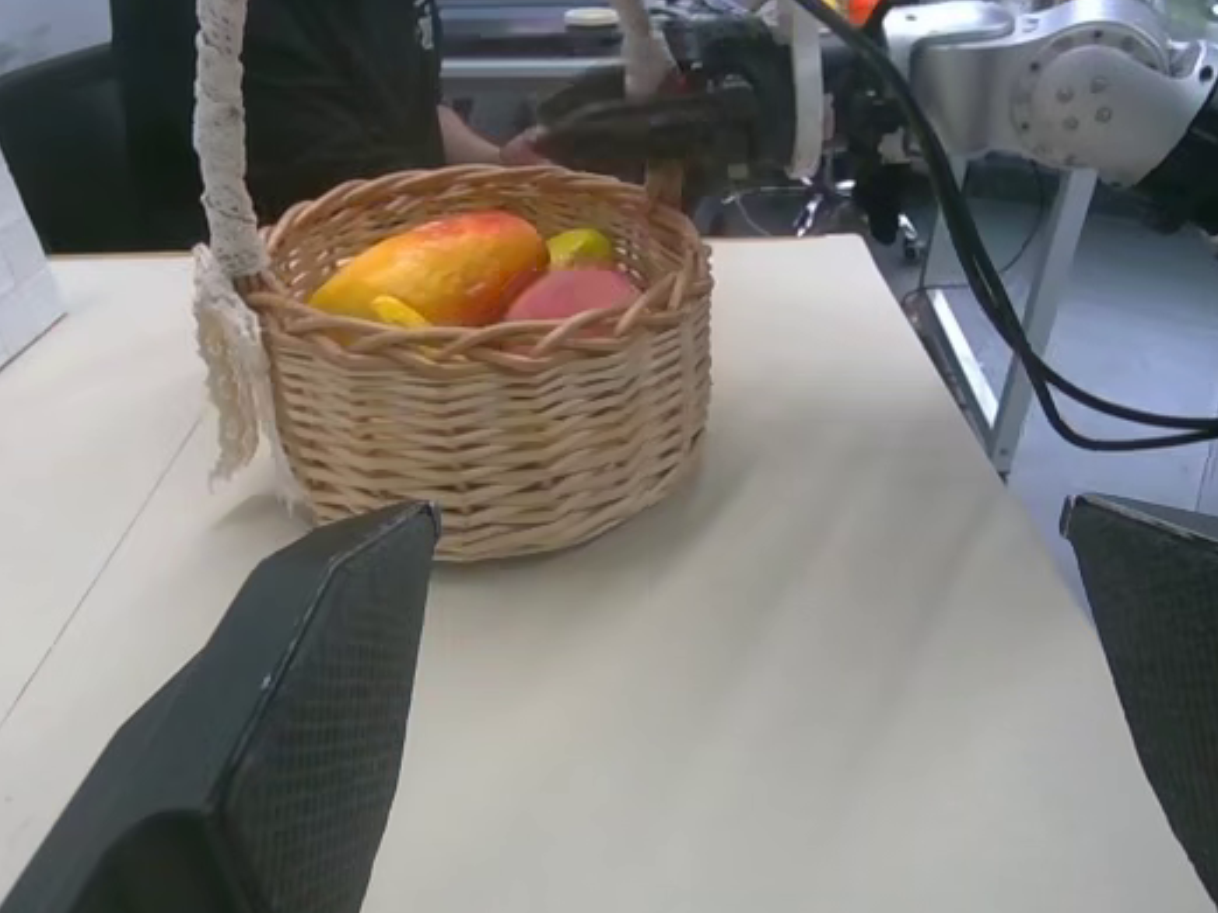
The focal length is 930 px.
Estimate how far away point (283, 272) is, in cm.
38.0
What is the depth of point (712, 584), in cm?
35.4
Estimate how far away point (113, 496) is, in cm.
40.9
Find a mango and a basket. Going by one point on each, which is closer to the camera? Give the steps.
Mango: at (449, 272), depth ≈ 37.4 cm
Basket: at (542, 433), depth ≈ 31.9 cm
Depths: 31.9 < 37.4
Closer: basket
